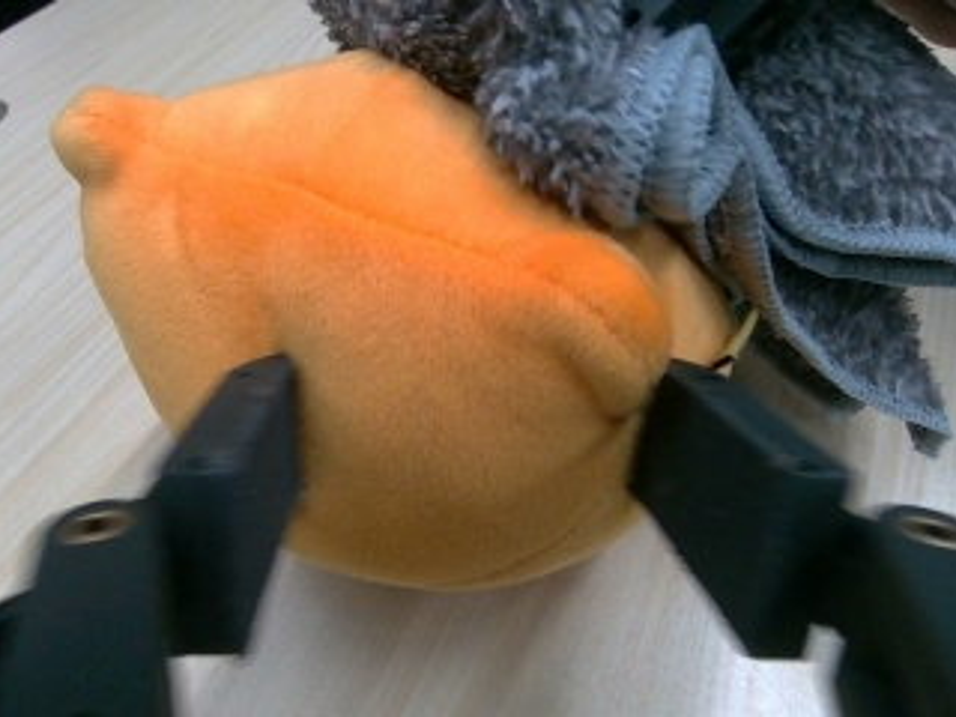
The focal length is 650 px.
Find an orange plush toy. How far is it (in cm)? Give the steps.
Location: (312, 225)
Endpoints: (61, 122), (623, 485)
Size in pixels = √((623 − 61)² + (485 − 122)²) = 669 px
Real size ≈ 10.2 cm
Distance from the camera = focal length × real size ÷ size in pixels = 650 × 10.2 ÷ 669 = 9.9 cm
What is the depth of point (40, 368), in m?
0.236
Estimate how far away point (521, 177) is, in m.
0.106
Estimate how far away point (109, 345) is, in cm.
23.9
